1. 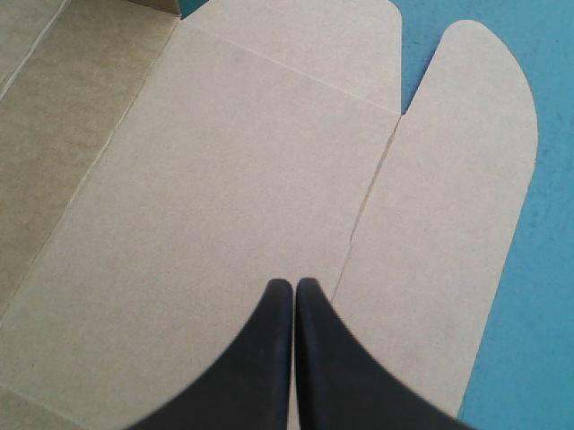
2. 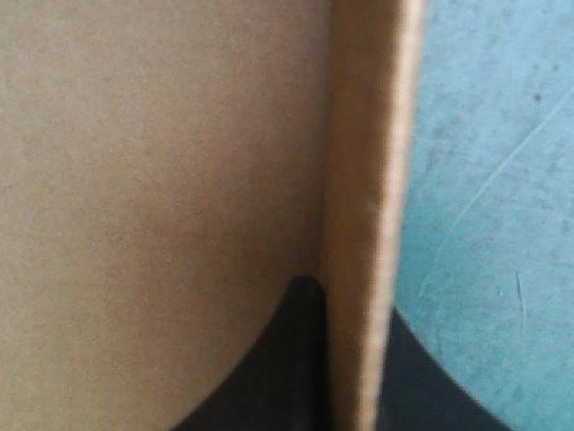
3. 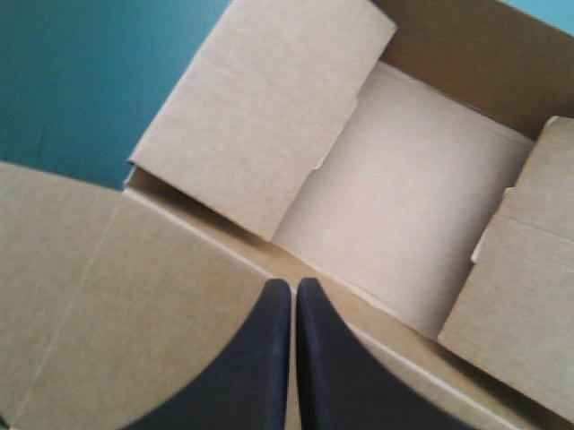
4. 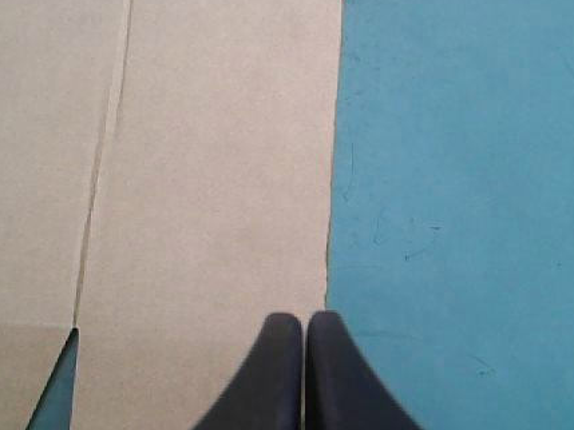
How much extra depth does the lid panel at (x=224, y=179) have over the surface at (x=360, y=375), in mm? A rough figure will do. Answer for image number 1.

243 millimeters farther.

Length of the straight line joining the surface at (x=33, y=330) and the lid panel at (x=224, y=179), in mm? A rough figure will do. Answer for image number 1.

~153 millimeters

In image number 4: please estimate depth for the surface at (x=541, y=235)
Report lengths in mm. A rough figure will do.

302 millimeters or so.

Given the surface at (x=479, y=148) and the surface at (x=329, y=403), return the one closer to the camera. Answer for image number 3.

It looks like the surface at (x=329, y=403) is nearer.

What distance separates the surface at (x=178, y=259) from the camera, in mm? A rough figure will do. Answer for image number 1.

Roughly 297 millimeters.

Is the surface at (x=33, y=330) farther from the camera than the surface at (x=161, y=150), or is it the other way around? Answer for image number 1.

The surface at (x=161, y=150) is further.

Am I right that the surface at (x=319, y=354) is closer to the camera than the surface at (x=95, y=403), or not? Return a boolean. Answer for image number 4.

True

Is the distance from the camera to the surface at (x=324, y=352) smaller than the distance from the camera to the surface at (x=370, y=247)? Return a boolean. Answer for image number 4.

True

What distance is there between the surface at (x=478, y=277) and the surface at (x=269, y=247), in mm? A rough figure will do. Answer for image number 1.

My estimate is 143 millimeters.

